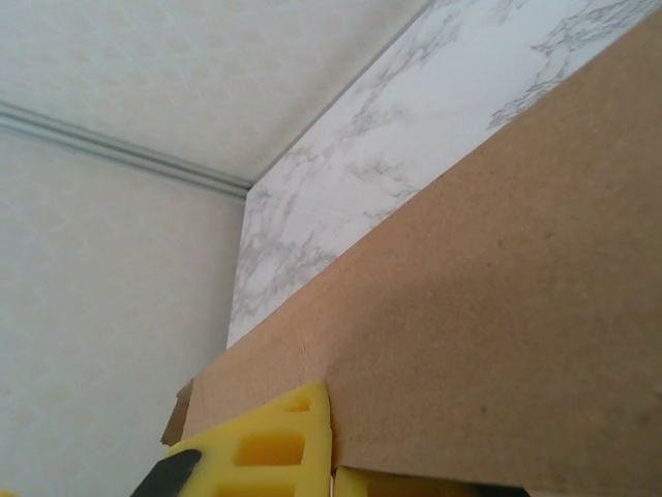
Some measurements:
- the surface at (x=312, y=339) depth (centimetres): 10.7
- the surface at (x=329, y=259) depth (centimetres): 45.4
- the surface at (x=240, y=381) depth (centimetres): 15.1
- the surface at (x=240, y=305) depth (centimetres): 68.0
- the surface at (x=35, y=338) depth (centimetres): 60.4
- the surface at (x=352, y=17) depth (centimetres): 44.7
